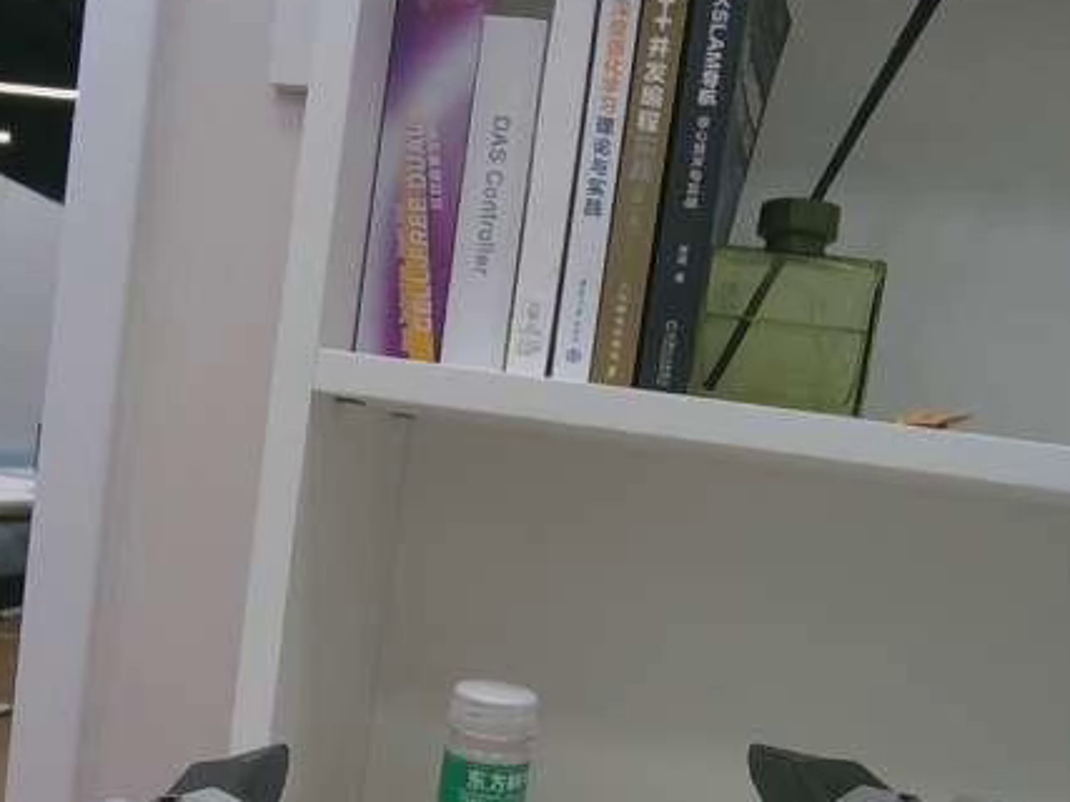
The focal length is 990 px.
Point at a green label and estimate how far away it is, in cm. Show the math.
Position in the image: (484, 793)
Opposite edges: (439, 783), (525, 797)
Apparent size = √((525 - 439)² + (797 - 783)²) = 87 px
Physical size ≈ 4.0 cm
Distance = focal length · physical size / apparent size = 990 · 4.0 / 87 = 45.5 cm
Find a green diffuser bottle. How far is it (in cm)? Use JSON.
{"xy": [793, 309], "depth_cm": 49.9}
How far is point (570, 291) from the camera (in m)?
0.45
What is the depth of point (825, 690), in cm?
63.5
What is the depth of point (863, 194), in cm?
61.1
